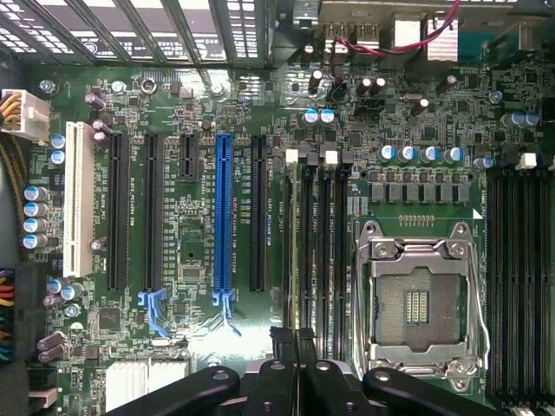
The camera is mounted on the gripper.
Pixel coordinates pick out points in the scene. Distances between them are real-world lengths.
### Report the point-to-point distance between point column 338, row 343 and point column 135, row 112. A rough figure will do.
18 cm

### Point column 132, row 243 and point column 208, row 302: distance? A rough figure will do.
6 cm

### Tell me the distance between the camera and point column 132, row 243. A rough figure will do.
20 cm

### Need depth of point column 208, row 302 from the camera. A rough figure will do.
20 cm

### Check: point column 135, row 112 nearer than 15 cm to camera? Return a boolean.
false

